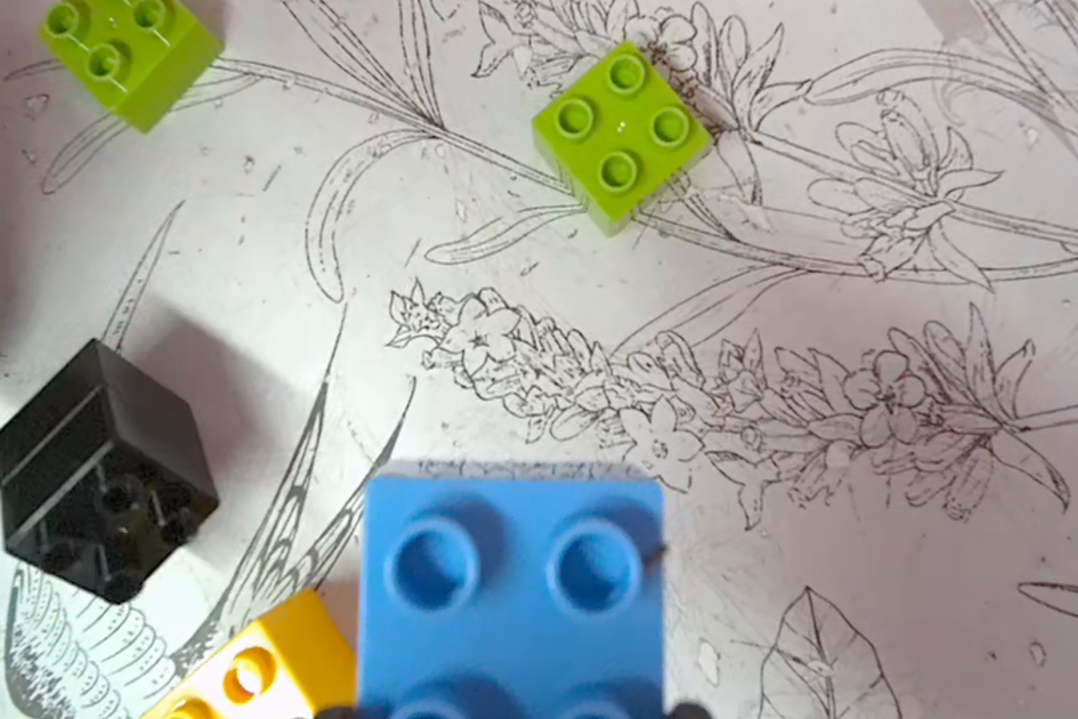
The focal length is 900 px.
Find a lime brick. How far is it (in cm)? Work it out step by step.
Position in the image: (623, 136)
Edges: (568, 181), (673, 89)
Size in pixels = √((673 − 568)² + (181 − 89)²) = 140 px
True size ≈ 3.3 cm
Distance from the camera = focal length × true size / size in pixels = 900 × 3.3 / 140 = 21.2 cm
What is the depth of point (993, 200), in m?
0.23
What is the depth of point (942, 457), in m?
0.22
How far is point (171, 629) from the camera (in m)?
0.23
